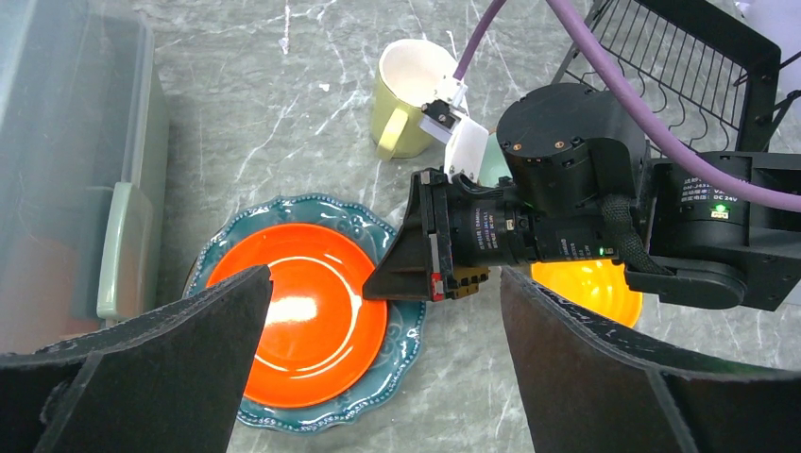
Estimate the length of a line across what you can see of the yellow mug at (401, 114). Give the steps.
Real size ≈ 12.4 cm
Opposite edges: (387, 159), (424, 41)
Apparent size = sqrt((424 - 387)^2 + (159 - 41)^2) = 124 px
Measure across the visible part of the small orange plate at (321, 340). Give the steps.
Real size ≈ 15.2 cm
Opposite edges: (273, 226), (332, 397)
Apparent size = sqrt((332 - 273)^2 + (397 - 226)^2) = 181 px
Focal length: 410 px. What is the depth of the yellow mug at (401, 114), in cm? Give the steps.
Distance = focal length * real size / apparent size = 410 * 12.4 / 124 = 41.0 cm
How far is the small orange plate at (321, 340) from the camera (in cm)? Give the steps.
Distance = focal length * real size / apparent size = 410 * 15.2 / 181 = 34.4 cm
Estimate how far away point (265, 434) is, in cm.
34.8
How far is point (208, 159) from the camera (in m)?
0.43
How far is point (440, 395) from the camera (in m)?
0.39
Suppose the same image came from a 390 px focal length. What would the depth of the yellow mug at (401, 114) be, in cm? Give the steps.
Distance = focal length * real size / apparent size = 390 * 12.4 / 124 = 39.0 cm
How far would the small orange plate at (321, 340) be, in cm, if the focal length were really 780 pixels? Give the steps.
Distance = focal length * real size / apparent size = 780 * 15.2 / 181 = 65.5 cm
